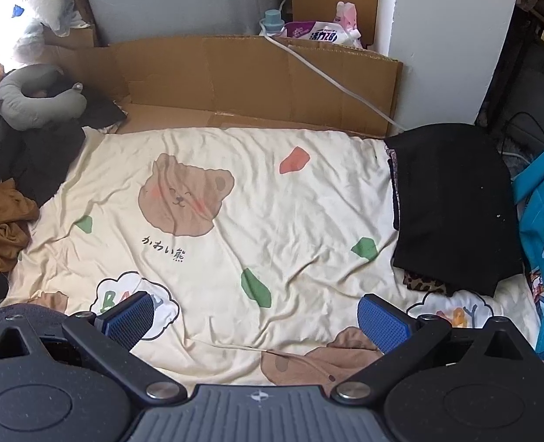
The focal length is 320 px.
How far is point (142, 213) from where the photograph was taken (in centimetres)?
62.7

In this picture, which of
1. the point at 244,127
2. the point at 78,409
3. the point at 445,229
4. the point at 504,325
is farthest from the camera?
the point at 244,127

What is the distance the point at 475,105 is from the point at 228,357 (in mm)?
693

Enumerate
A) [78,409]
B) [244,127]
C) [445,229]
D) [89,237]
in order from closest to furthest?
1. [78,409]
2. [445,229]
3. [89,237]
4. [244,127]

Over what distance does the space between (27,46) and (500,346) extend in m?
1.081

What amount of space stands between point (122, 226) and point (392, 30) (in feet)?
2.153

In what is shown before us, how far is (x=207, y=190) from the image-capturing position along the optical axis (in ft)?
2.128

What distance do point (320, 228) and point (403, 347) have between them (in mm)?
520

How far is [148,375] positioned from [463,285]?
551 millimetres

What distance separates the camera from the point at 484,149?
54.1cm

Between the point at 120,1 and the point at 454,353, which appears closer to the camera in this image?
the point at 454,353

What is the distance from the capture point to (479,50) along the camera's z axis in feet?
1.556

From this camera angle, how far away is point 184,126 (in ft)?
2.620

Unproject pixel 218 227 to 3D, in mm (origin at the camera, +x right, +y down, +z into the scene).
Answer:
(-98, 12, 600)

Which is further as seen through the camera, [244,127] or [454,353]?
[244,127]

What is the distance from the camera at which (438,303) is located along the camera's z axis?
486 millimetres

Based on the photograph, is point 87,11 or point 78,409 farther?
point 87,11

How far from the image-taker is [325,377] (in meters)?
0.435

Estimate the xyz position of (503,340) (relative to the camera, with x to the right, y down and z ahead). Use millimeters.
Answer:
(66, 34, 71)

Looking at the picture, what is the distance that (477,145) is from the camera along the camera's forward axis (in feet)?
1.789

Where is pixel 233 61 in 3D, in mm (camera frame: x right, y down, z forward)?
(-85, -363, 676)

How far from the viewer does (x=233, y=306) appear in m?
0.519

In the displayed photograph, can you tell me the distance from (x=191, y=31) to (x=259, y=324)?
2.212ft
